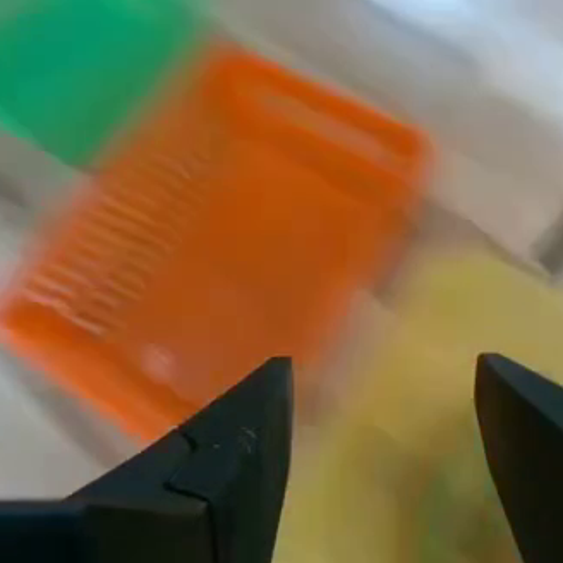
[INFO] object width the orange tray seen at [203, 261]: 15.1 cm
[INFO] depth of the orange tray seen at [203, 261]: 26.5 cm
